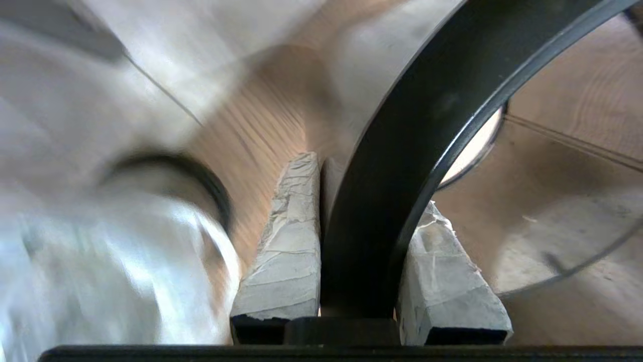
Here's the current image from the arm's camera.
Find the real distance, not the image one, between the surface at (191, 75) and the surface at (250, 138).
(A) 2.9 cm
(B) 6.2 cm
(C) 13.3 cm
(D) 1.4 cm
(C) 13.3 cm
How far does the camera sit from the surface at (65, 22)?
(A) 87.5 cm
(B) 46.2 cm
(B) 46.2 cm
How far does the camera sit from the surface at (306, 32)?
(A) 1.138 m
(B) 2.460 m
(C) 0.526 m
(C) 0.526 m
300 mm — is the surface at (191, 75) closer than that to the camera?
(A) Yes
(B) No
(B) No
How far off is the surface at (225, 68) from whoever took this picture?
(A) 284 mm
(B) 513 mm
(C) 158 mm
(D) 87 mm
(B) 513 mm
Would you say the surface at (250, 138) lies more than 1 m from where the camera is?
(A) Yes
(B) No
(B) No
